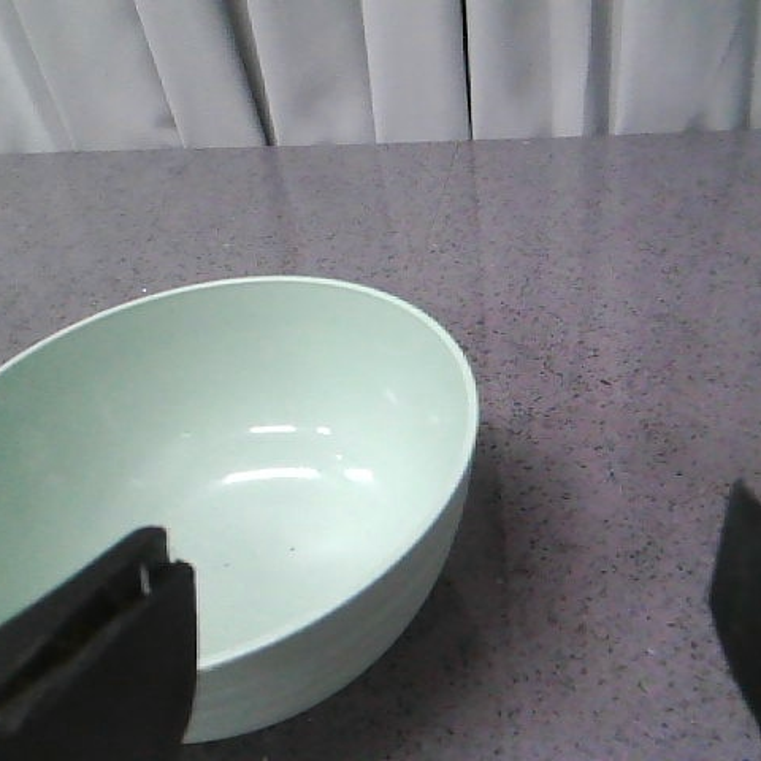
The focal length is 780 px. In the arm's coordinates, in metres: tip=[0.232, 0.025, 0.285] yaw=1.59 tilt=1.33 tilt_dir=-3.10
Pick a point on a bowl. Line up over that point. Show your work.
Bowl: pixel (284, 420)
Going straight down, the gripper lands: below the image
Offset right in the image ≈ -0.089 m
Offset up in the image ≈ 0.213 m
Image right, in the arm's axes = (cos(yaw), sin(yaw)) = (cos(1.59), sin(1.59)) = (-0.019, 1.000)
Image up, in the arm's axes = (-sin(yaw), cos(yaw)) = (-1.000, -0.019)
Move = offset right × image right + offset up × image up = -0.089 × (-0.019, 1.000) + 0.213 × (-1.000, -0.019) = (-0.211, -0.093) m
New position = tip + move = (0.232, 0.025) + (-0.211, -0.093) = (0.021, -0.068) m
Length of the move = √((-0.211)² + (-0.093)²) = 0.231 m
Lined up before moving (within 0.02 m)? 0.231 ≥ 0.02, so no
